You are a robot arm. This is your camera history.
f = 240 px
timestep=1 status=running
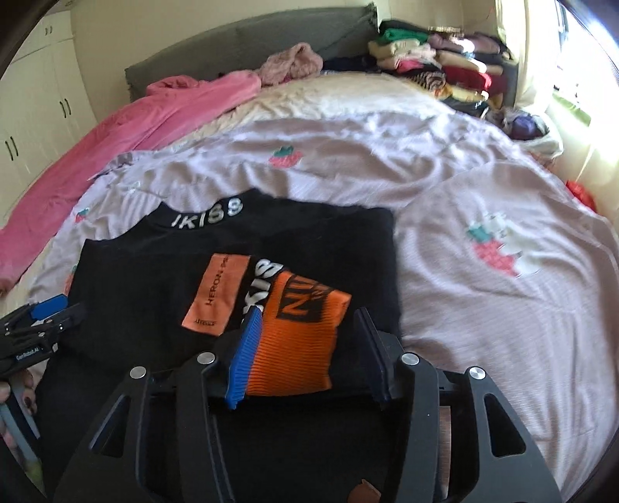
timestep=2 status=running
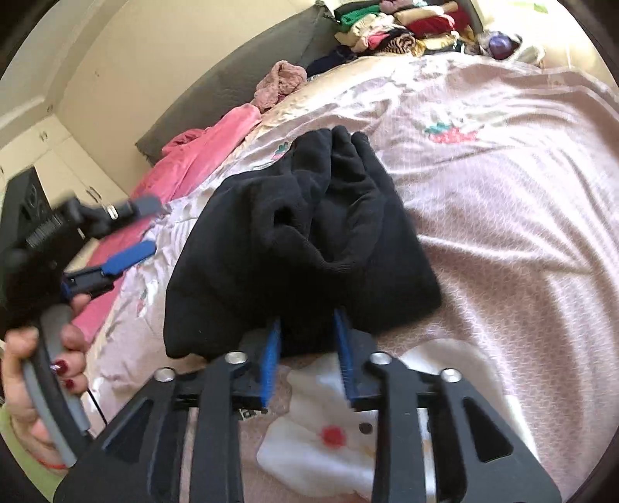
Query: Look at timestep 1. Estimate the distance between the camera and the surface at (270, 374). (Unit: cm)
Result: It's 12 cm away.
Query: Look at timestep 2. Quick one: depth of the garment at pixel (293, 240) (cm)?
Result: About 11 cm from the camera.
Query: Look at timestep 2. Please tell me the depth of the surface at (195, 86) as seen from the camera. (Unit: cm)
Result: That's 153 cm.
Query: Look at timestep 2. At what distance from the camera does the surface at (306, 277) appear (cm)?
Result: About 11 cm from the camera.
